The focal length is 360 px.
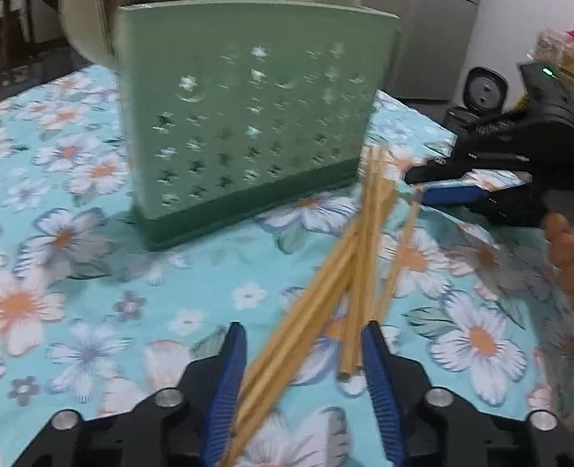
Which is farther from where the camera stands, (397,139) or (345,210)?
(397,139)

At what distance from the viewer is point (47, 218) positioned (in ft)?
0.691

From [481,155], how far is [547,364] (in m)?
0.143

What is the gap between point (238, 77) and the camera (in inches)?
6.93

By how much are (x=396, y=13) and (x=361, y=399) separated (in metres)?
2.025

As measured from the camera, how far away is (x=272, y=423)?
0.440 ft

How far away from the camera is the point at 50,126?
0.317 metres

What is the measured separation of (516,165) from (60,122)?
16.94 inches

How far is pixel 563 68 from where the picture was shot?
1145 millimetres

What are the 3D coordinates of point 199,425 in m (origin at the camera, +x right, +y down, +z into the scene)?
(-0.020, 0.043, 0.071)

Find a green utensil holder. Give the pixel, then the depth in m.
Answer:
(245,119), 0.196 m

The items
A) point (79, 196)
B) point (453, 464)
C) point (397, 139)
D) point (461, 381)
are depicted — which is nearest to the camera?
point (453, 464)

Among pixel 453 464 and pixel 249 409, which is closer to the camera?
pixel 453 464

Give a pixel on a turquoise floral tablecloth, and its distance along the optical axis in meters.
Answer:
(13, 305), 0.155 meters

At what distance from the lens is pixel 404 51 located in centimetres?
171.3

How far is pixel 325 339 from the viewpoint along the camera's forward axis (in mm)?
168

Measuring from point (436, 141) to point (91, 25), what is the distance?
35.1 cm

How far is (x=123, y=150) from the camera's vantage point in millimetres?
286

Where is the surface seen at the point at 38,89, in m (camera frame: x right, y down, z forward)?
(-0.357, -0.207, 0.387)
